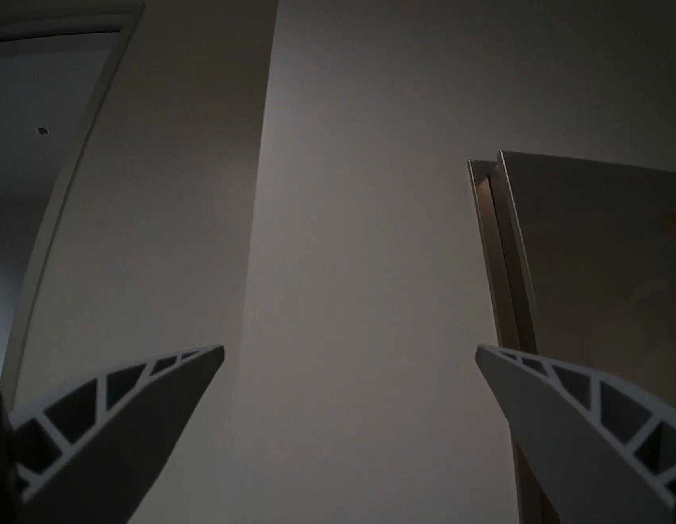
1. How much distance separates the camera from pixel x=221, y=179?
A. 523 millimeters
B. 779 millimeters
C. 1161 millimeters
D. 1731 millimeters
B.
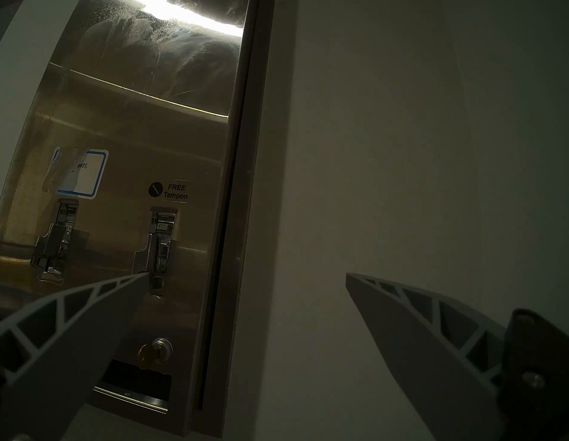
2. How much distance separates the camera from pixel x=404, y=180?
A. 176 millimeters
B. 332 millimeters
B.
